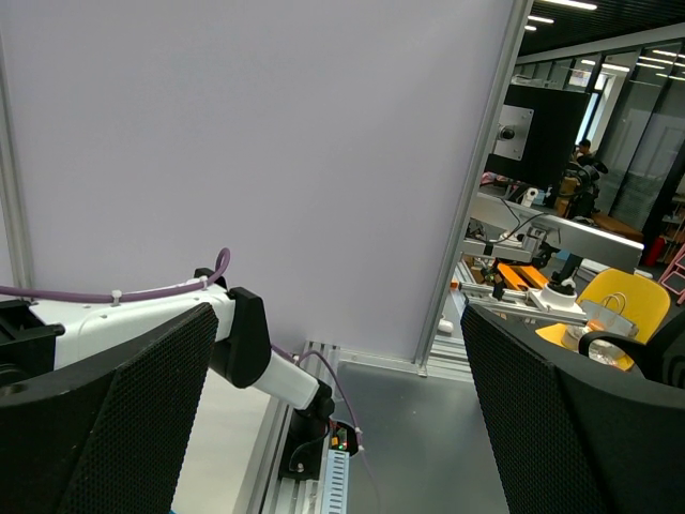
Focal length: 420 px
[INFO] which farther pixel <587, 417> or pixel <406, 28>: pixel <406, 28>
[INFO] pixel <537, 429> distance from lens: 3.7 in
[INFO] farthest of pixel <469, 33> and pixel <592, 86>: pixel <592, 86>
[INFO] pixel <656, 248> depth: 201.1 in
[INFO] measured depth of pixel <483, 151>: 33.3 in
